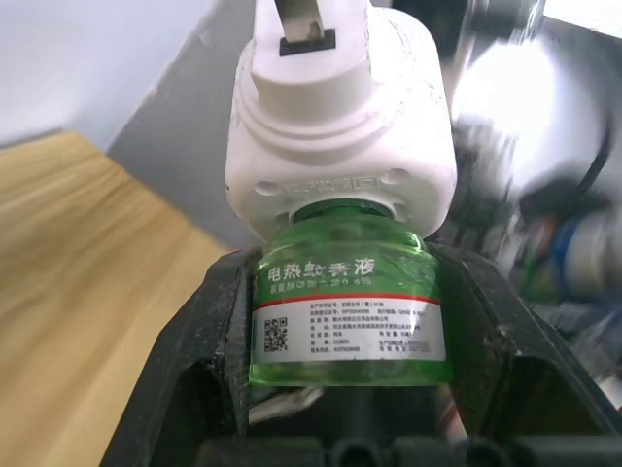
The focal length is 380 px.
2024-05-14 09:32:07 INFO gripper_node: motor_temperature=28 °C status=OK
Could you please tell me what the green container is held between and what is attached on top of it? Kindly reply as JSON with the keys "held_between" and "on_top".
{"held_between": "two black gripper fingers", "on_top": "white plastic plug-in unit"}

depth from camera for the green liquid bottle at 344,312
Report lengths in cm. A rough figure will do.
7 cm

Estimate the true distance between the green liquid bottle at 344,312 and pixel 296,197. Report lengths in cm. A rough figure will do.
3 cm

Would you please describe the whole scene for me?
A black gripper is holding a green, see-through container with a white and red label and a white plastic plug-in unit attached to it. A light wooden surface is on the left, with a grey area and a pale surface behind it. The background on the right is cluttered and too blurry to make out clearly.

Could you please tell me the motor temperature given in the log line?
28 °C

